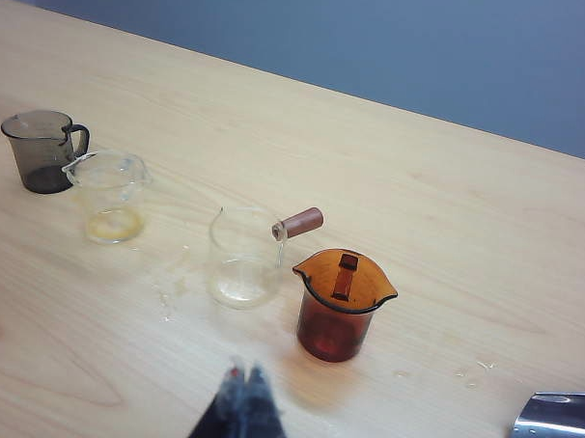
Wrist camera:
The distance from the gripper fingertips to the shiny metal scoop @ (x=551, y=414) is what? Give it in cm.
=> 26.7cm
